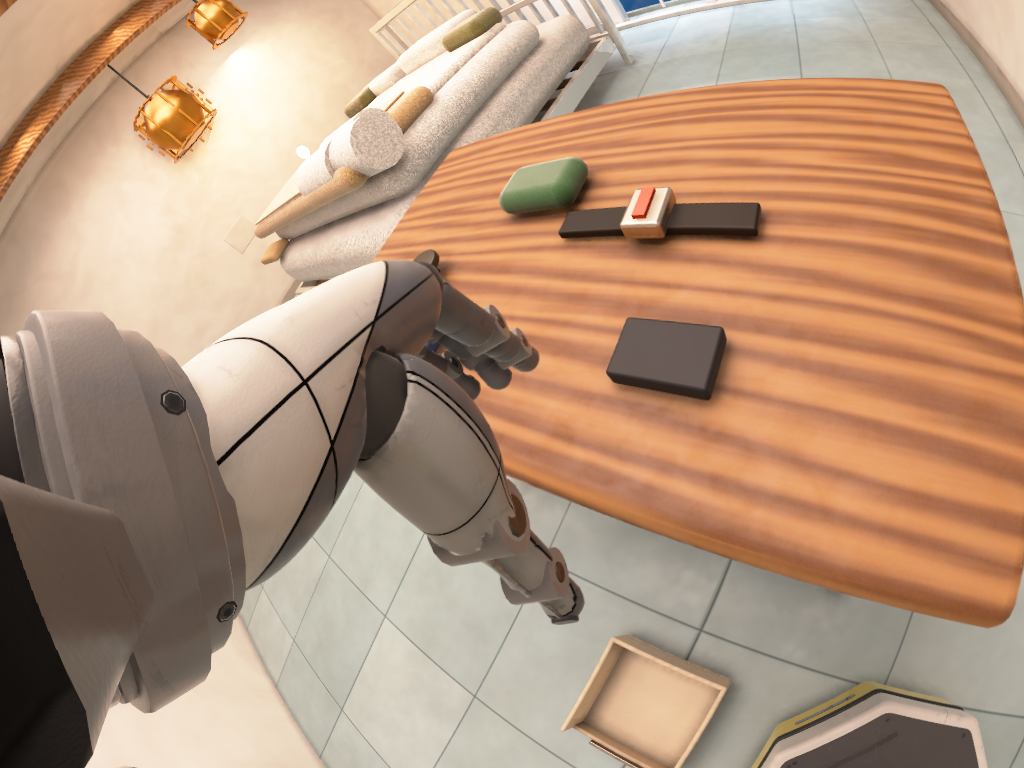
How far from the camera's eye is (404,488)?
3.51 inches

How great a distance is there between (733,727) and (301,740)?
1.734m

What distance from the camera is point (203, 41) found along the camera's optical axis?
7.919 ft

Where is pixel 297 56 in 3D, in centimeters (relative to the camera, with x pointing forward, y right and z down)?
(317.7, -225.5, -344.4)

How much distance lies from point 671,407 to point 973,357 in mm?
285

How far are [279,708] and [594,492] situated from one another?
2.113m

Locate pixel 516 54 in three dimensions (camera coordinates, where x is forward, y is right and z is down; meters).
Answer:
(1.796, 0.024, -1.737)

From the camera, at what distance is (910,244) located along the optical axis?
0.268 meters

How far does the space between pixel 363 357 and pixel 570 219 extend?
1.685 ft

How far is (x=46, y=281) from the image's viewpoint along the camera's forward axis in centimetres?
198.9

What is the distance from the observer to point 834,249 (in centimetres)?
31.9

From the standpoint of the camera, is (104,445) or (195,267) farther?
(195,267)

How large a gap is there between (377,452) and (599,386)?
0.346 m

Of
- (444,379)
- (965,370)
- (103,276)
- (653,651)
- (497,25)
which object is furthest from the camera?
(103,276)

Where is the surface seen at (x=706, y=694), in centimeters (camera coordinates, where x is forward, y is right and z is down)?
(74.1, 45.2, 72.2)

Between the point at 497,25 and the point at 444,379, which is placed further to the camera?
the point at 497,25

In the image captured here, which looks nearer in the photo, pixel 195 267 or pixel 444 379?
pixel 444 379

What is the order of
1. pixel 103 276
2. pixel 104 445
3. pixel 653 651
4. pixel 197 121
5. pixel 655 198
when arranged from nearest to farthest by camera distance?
pixel 104 445 → pixel 655 198 → pixel 653 651 → pixel 197 121 → pixel 103 276

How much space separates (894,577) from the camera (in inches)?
7.44

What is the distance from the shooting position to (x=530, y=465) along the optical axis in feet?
1.361

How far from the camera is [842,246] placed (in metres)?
0.315

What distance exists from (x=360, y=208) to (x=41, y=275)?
3257mm

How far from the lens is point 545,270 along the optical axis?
0.540 metres
